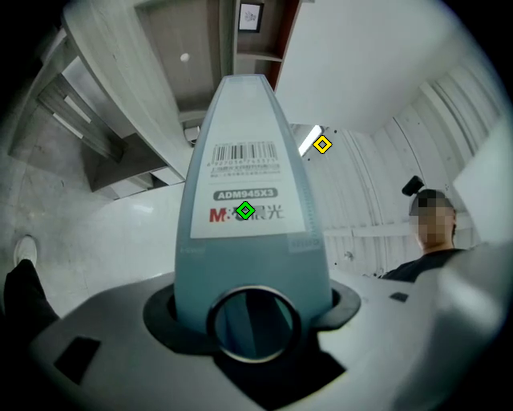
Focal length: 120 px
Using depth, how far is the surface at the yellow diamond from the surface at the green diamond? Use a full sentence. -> A string stretched from the surface at the yellow diamond to the surface at the green diamond would measure 2.89 metres.
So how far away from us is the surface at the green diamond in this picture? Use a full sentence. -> The depth at the surface at the green diamond is 0.05 metres.
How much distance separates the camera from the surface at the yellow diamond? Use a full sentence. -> The distance from the camera to the surface at the yellow diamond is 2.24 metres.
